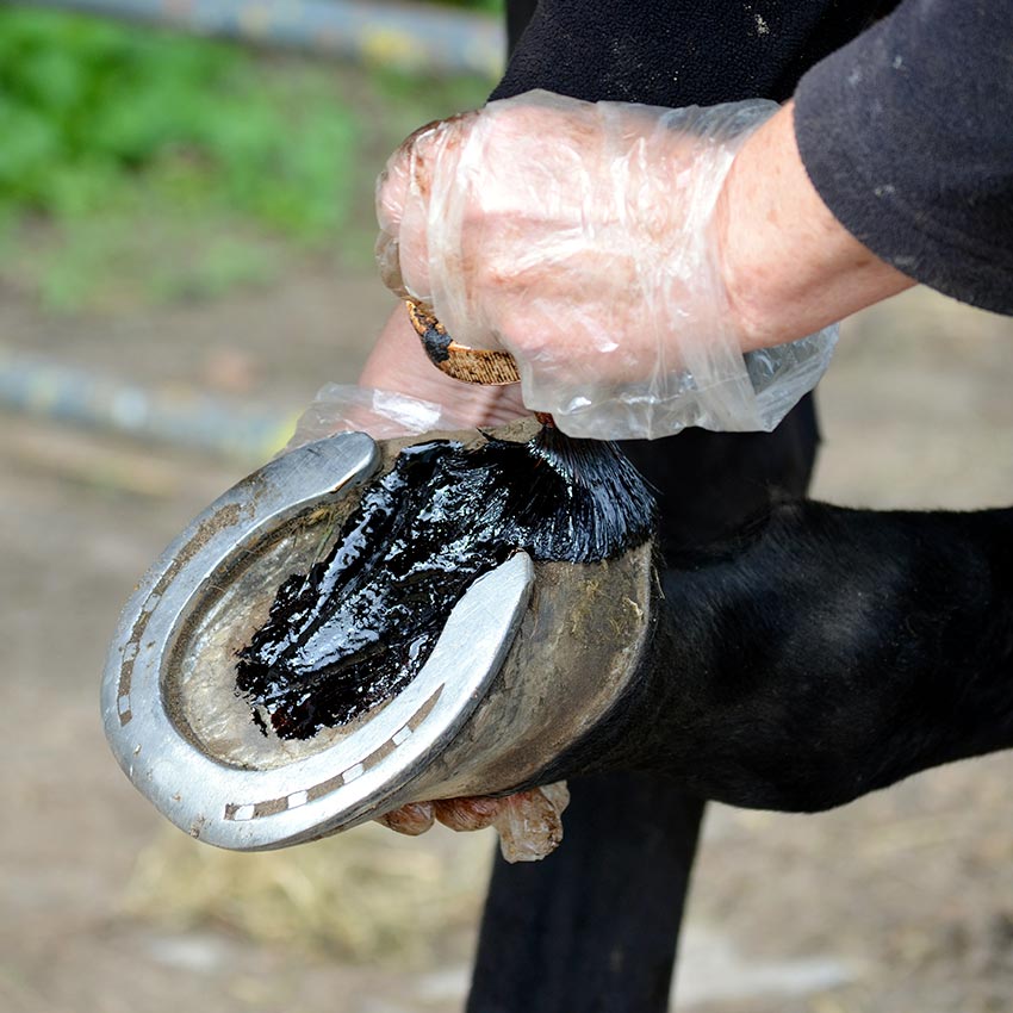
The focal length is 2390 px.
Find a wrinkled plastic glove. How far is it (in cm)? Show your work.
Location: (591, 260)
Edges: (409, 138), (795, 403)
Size in the image = √((795 - 409)² + (403 - 138)²) = 468 px
Physical size ≈ 15.0 cm
Distance from the camera = focal length × physical size / size in the image = 2390 × 15.0 / 468 = 76.6 cm
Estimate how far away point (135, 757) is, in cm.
77.5
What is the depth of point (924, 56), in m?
0.690
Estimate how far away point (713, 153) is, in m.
0.754
